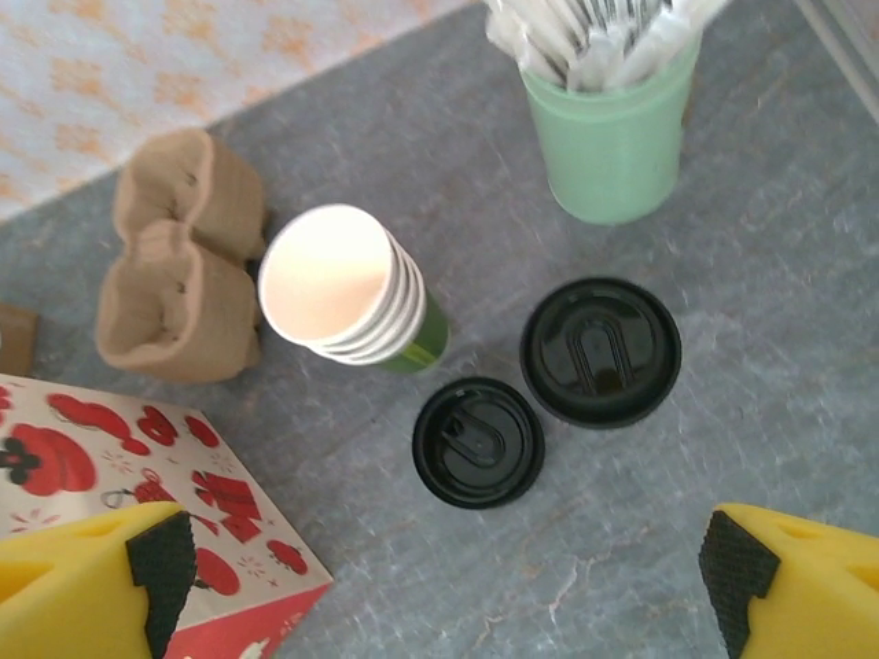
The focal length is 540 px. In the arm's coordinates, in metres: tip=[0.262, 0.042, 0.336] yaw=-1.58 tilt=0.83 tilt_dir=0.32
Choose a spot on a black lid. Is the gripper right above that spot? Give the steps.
Black lid: at (599, 342)
Spot straight below the gripper: (593, 508)
Offset right in the image ≈ 0.020 m
Offset up in the image ≈ 0.088 m
Image right, in the arm's axes = (cos(yaw), sin(yaw)) = (cos(-1.58), sin(-1.58)) = (-0.009, -1.000)
Image up, in the arm's axes = (-sin(yaw), cos(yaw)) = (1.000, -0.009)
Move = offset right × image right + offset up × image up = 0.020 × (-0.009, -1.000) + 0.088 × (1.000, -0.009) = (0.088, -0.021) m
Goal = tip + move = (0.262, 0.042) + (0.088, -0.021) = (0.350, 0.021) m
Length of the move = √(0.088² + (-0.021)²) = 0.090 m
Lined up (within 0.02 m)? 0.090 ≥ 0.02, so no
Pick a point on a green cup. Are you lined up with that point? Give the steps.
Green cup: at (609, 144)
Spot straight below the gripper: (593, 508)
Offset right in the image ≈ 0.037 m
Offset up in the image ≈ 0.220 m
Image right, in the arm's axes = (cos(yaw), sin(yaw)) = (cos(-1.58), sin(-1.58)) = (-0.009, -1.000)
Image up, in the arm's axes = (-sin(yaw), cos(yaw)) = (1.000, -0.009)
Move = offset right × image right + offset up × image up = 0.037 × (-0.009, -1.000) + 0.220 × (1.000, -0.009) = (0.220, -0.039) m
Goal = tip + move = (0.262, 0.042) + (0.220, -0.039) = (0.482, 0.003) m
Length of the move = √(0.220² + (-0.039)²) = 0.223 m
Lined up (within 0.02 m)? 0.223 ≥ 0.02, so no
